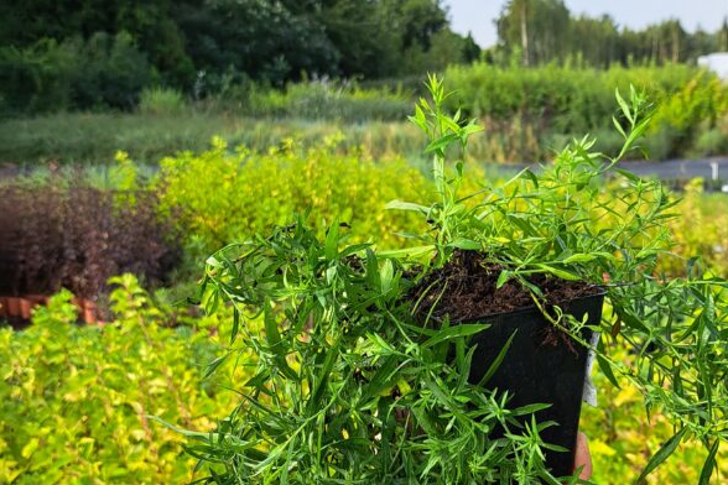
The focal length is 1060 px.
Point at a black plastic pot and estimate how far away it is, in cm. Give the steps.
Position in the image: (540, 370)
Edges: (525, 308), (567, 476)
Size in pixels = √((567 - 525)² + (476 - 308)²) = 173 px
Actual size ≈ 10.7 cm
Distance = focal length · actual size / size in pixels = 1060 · 10.7 / 173 = 65.6 cm
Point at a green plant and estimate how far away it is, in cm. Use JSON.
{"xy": [484, 448], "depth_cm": 58.3}
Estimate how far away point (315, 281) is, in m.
0.562
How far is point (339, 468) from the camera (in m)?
0.579
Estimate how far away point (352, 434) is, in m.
0.580
